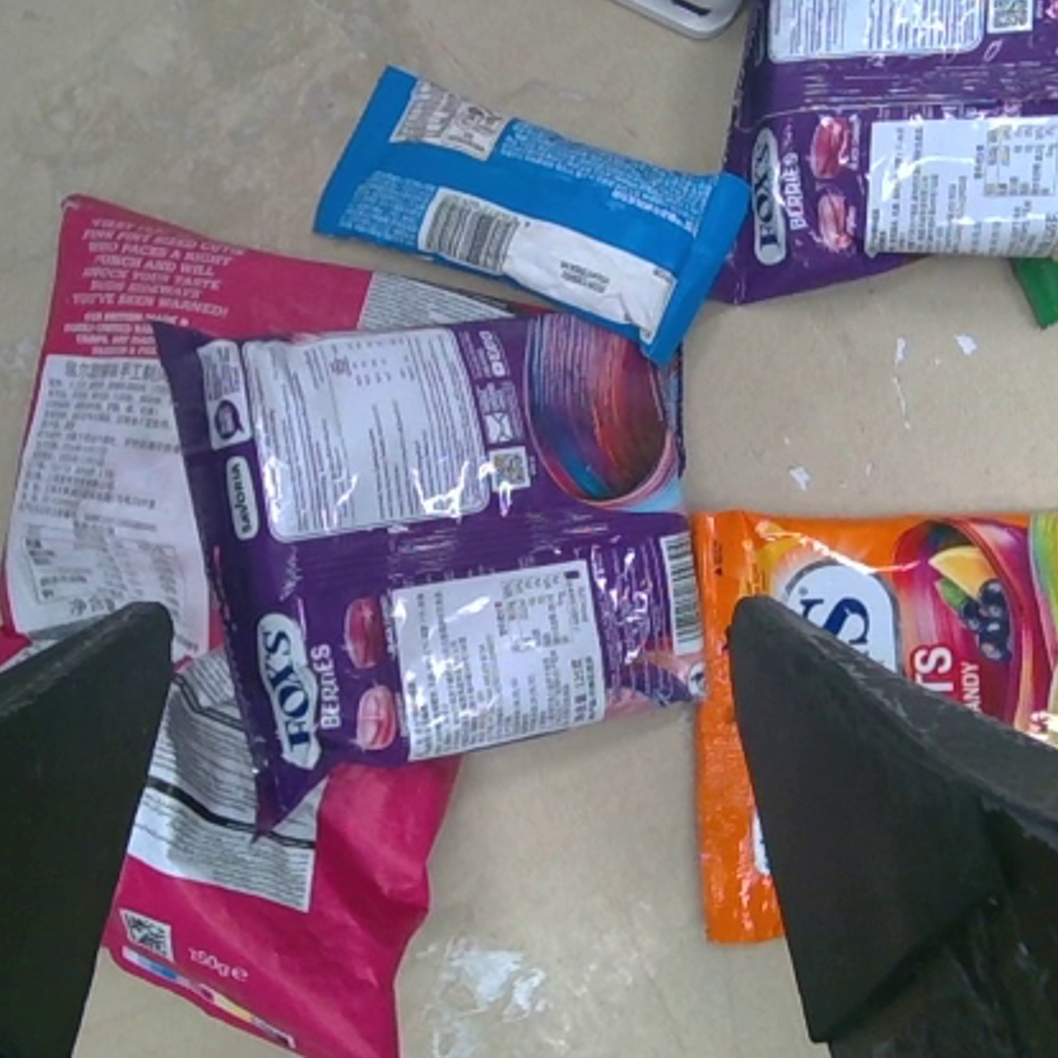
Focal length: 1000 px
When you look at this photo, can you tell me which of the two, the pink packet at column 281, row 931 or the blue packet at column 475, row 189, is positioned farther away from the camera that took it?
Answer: Farther: the blue packet
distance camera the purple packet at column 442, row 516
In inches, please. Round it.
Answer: I'd estimate 11 in.
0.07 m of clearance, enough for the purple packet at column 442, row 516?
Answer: Nope.
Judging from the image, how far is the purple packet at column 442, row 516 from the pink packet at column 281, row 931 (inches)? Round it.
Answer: 5 in or so.
